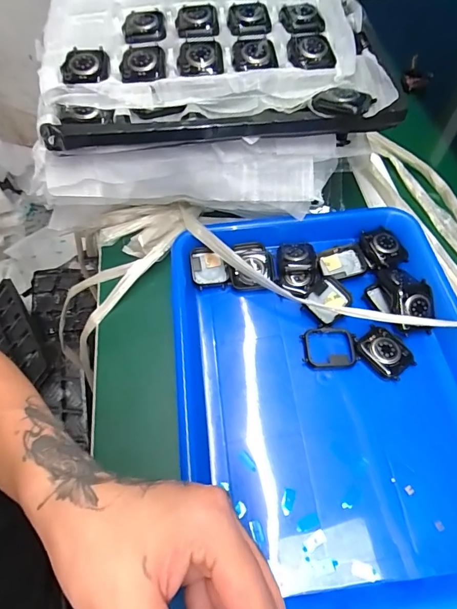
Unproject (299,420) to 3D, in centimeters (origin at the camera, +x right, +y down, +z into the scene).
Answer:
(5.8, 9.5, 31.9)

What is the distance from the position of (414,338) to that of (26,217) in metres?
1.417

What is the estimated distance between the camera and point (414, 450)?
0.302m

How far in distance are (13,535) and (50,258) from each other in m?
1.169

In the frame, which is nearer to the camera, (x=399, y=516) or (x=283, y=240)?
(x=399, y=516)

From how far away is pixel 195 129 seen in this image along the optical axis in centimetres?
32.7

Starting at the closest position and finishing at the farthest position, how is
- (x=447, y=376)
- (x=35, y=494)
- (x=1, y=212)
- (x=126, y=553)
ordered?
(x=126, y=553), (x=35, y=494), (x=447, y=376), (x=1, y=212)

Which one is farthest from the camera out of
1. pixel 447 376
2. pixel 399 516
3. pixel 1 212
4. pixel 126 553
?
pixel 1 212

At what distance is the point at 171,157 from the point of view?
1.165 feet

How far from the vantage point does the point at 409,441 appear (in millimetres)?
305

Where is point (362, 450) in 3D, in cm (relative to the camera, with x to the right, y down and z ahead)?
(10.4, 11.3, 30.6)

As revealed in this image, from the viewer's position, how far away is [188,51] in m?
0.333

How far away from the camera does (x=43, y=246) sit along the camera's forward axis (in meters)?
1.320

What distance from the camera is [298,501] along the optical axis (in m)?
0.291

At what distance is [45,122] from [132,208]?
12.6 cm

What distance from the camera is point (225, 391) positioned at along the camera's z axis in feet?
1.102

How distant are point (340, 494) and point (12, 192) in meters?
1.429

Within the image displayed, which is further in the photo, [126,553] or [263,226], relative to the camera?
[263,226]

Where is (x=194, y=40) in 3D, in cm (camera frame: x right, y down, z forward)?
(-3.0, -22.9, 34.1)

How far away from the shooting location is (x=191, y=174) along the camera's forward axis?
35.8 centimetres

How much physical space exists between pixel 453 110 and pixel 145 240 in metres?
0.854

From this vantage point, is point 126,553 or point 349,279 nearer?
point 126,553

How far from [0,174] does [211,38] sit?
3.877 ft
